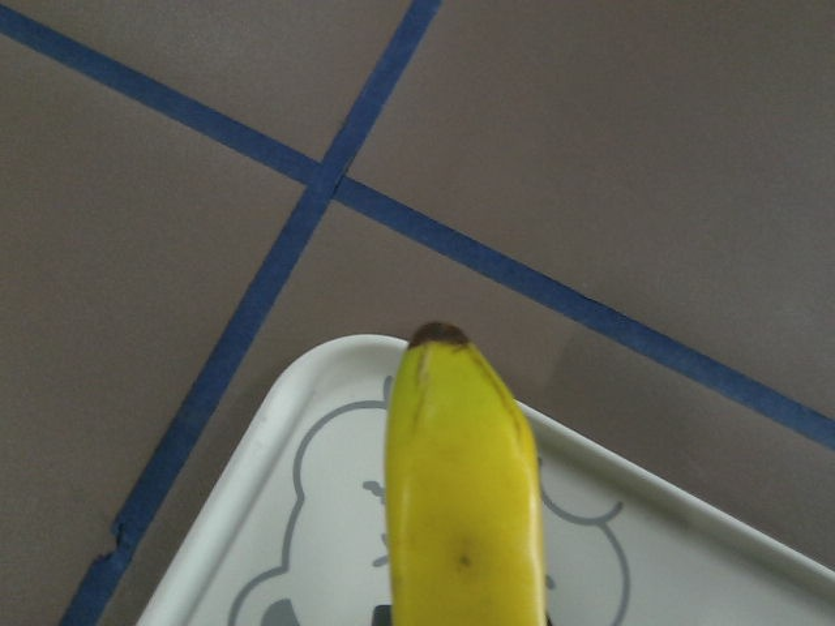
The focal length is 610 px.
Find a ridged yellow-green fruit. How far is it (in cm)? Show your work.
Position in the image: (462, 466)
Endpoints: (387, 480), (536, 471)
Size in pixels = √((536 - 387)² + (480 - 471)²) = 149 px
True size ≈ 3.0 cm
Distance from the camera = focal length × true size / size in pixels = 610 × 3.0 / 149 = 12.3 cm
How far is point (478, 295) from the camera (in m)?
0.207
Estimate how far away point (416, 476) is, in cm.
11.6
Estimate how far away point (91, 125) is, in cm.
21.0
